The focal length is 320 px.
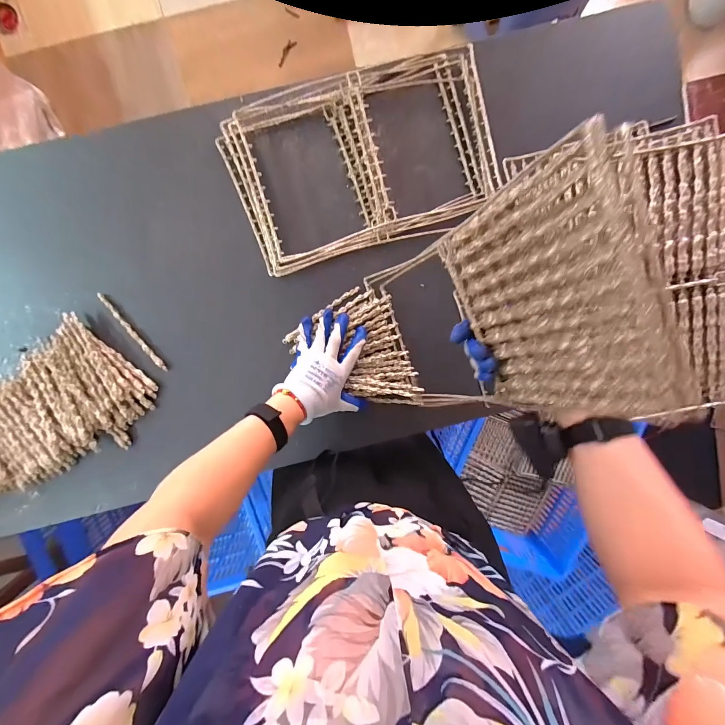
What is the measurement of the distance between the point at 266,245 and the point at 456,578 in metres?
0.489

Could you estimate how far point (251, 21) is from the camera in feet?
3.551

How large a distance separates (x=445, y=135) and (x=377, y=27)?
37.84 inches

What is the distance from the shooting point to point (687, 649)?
22.2cm

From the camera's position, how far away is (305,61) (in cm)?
109.3

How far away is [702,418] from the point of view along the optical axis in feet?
4.476

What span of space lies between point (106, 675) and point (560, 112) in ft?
3.213

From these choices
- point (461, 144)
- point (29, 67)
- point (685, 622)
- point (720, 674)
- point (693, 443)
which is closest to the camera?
point (720, 674)

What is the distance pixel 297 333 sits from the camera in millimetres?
534

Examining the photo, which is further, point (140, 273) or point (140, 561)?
point (140, 273)

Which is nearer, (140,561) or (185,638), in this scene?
(185,638)

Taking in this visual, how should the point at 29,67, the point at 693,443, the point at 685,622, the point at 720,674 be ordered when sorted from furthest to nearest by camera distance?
1. the point at 693,443
2. the point at 29,67
3. the point at 685,622
4. the point at 720,674

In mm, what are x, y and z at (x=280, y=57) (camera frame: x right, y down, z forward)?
(-282, -1052, 1105)

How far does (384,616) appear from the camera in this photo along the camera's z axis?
0.183 metres

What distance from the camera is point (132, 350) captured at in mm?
530

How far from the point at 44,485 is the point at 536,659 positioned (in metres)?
0.739

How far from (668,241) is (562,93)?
1.412 feet

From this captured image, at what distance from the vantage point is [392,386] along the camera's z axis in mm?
523

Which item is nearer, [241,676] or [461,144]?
[241,676]

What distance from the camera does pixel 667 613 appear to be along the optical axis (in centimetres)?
25.2

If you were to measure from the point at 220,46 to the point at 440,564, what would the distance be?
1573 mm

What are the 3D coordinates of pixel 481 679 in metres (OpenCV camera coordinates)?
(0.059, 0.157, 0.159)

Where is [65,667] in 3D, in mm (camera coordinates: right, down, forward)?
(-155, 159, 168)
